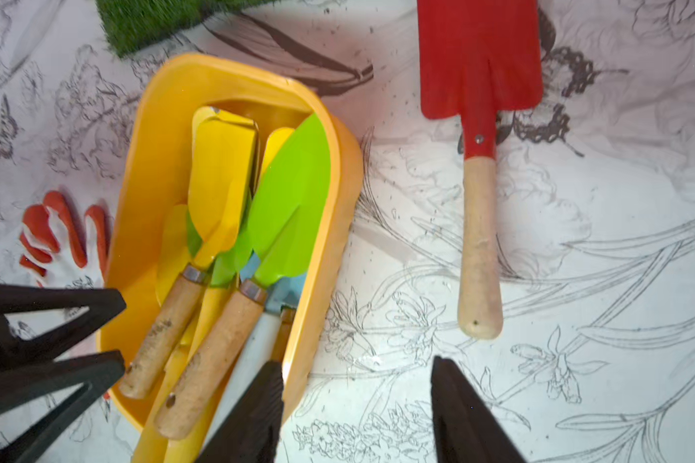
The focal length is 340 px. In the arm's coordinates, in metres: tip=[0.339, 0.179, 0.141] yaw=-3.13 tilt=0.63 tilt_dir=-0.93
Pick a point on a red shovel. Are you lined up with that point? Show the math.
Red shovel: at (477, 34)
Going straight down, the gripper lands at: (442, 280)
Gap right in the image ~ 0.024 m
Gap up in the image ~ 0.138 m
Image right, in the arm's axes = (cos(yaw), sin(yaw)) = (cos(-3.13), sin(-3.13)) = (-1.000, -0.012)
Image up, in the arm's axes = (-sin(yaw), cos(yaw)) = (0.012, -1.000)
Move = gap right * image right + gap up * image up = 0.024 * (-1.000, -0.012) + 0.138 * (0.012, -1.000) = (-0.022, -0.138) m
Goal = tip + move = (0.339, 0.179) + (-0.022, -0.138) = (0.317, 0.041) m
Length of the move = sqrt((-0.022)**2 + (-0.138)**2) = 0.140 m
Lined up (within 0.02 m)? 0.140 >= 0.02, so no
